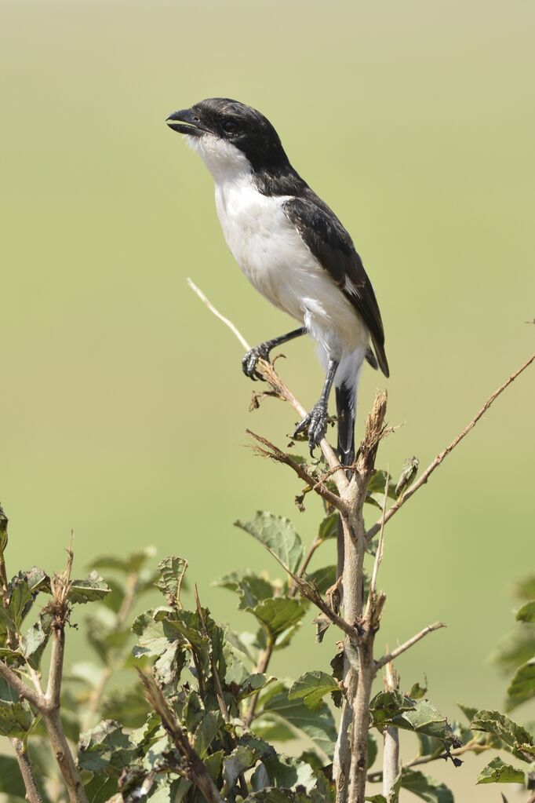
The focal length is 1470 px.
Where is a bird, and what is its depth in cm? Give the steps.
Position in the image: (291, 254)
Edges: (217, 97), (349, 473)
Size in pixels = √((349 − 217)² + (473 − 97)²) = 398 px
Real size ≈ 16.5 cm
Distance from the camera = focal length × real size / size in pixels = 1470 × 16.5 / 398 = 60.9 cm
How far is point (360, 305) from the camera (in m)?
0.618
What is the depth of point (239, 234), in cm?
59.9
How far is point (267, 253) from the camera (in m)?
0.598
